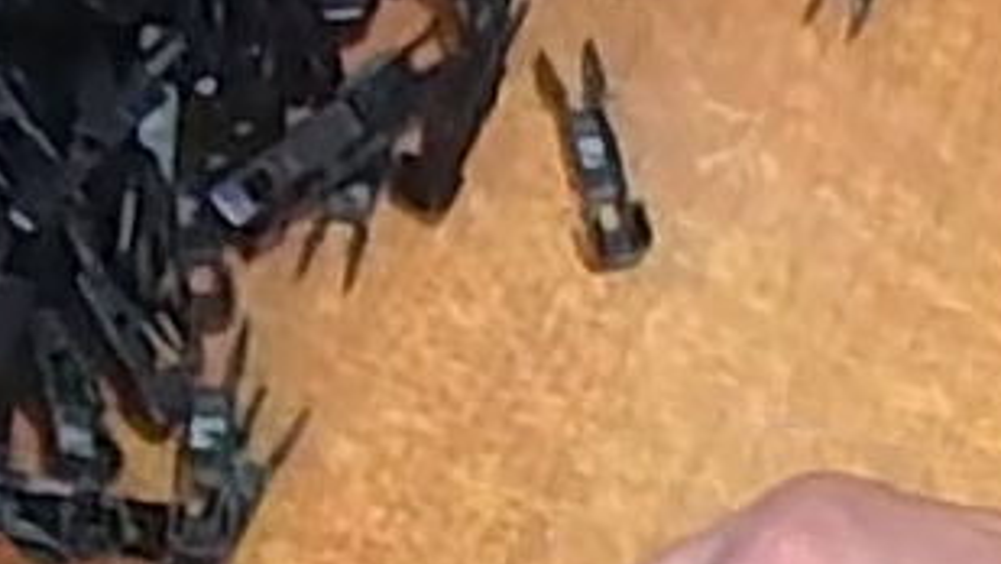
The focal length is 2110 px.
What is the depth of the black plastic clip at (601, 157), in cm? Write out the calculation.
Opposite edges: (582, 43), (637, 263)
True span ~ 5.5 cm
Span in pixels = sqrt((637 - 582)**2 + (263 - 43)**2) = 227 px
Distance from the camera = focal length * true span / span in pixels = 2110 * 5.5 / 227 = 51.1 cm
